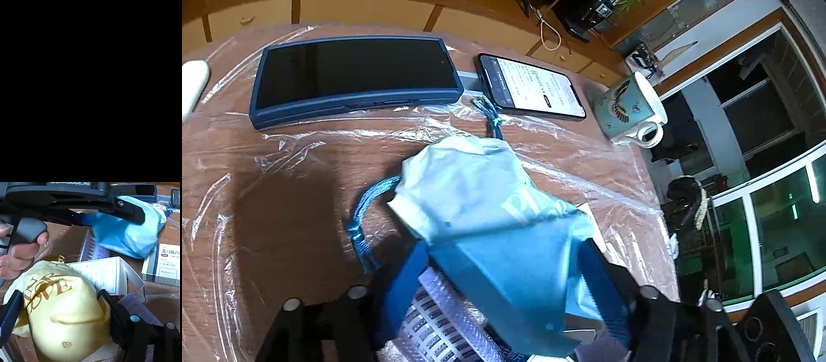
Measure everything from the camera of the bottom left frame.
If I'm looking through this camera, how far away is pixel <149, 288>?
approx. 178 millimetres
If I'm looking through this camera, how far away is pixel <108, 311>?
approx. 103 millimetres
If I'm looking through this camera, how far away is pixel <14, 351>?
approx. 188 millimetres
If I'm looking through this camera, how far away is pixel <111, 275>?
approx. 160 millimetres
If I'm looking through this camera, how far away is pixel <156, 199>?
approx. 236 millimetres
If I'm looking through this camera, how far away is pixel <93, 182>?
approx. 69 millimetres
